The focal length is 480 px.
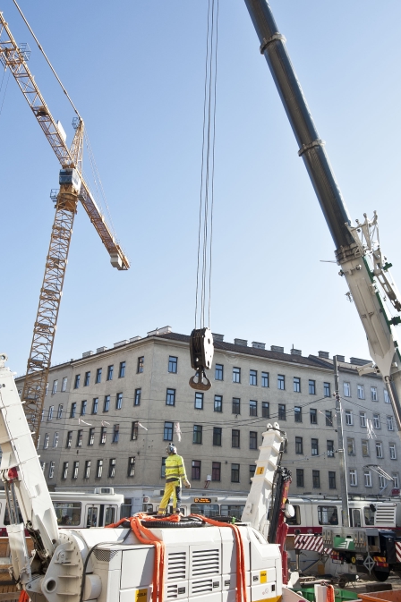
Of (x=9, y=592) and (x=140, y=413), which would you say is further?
(x=140, y=413)

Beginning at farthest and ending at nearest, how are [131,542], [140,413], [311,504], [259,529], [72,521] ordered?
1. [140,413]
2. [311,504]
3. [72,521]
4. [259,529]
5. [131,542]

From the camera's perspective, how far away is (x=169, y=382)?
36002 mm

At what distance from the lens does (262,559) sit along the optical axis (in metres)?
7.67

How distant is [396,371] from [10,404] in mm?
9627

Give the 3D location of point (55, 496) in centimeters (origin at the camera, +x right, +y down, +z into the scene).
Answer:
(-580, 785, 1854)

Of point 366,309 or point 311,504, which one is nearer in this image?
point 366,309

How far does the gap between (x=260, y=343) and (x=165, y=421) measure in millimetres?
14088

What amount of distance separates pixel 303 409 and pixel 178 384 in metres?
11.7

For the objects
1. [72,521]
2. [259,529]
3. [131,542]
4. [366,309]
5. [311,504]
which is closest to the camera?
[131,542]

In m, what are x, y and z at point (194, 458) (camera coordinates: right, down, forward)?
(-0.42, 11.59, 34.22)

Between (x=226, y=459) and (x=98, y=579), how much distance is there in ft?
102

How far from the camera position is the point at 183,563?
6.19m

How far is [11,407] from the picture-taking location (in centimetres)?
649

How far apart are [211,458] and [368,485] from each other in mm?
14592

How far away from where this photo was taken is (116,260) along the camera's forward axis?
47982 millimetres

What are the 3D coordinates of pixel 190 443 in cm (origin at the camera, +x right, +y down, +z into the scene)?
(-75, 1051, 3443)

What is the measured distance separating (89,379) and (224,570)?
35817mm

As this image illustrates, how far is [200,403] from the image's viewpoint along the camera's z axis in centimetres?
3627

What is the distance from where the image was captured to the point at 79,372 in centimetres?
4289

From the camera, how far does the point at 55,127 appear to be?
1578 inches

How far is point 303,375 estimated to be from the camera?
42.0m

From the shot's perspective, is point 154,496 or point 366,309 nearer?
point 366,309
